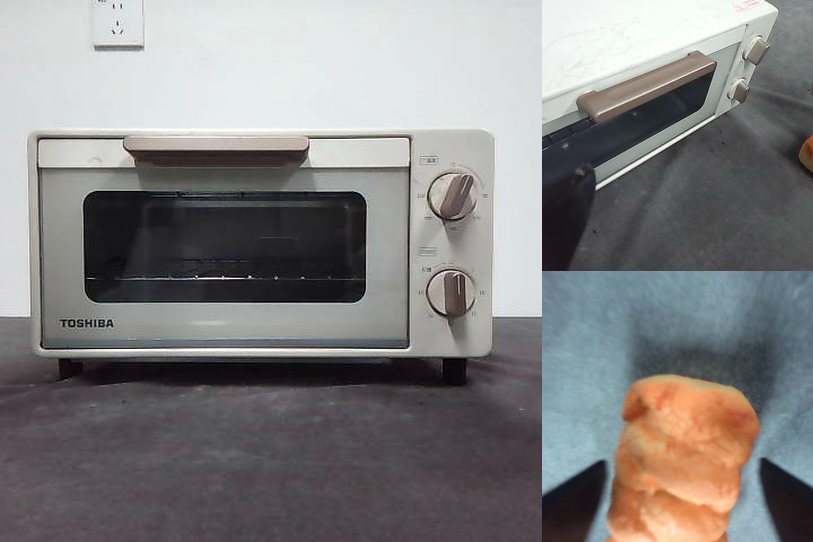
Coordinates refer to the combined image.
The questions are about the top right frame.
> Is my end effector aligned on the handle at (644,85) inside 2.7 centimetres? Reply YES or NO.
NO.
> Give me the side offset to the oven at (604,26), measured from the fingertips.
Close to 10.6 centimetres to the left.
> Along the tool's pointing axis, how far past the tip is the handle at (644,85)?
Roughly 17.6 centimetres.
